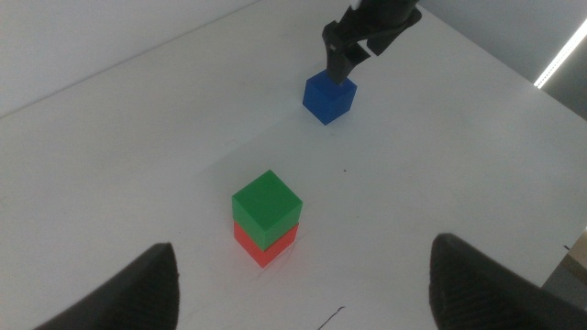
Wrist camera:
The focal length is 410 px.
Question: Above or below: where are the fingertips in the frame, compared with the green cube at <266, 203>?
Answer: below

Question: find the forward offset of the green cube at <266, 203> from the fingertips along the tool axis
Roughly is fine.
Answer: ~10 in

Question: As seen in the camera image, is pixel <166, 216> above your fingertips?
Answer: yes

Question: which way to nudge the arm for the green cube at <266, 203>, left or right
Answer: left

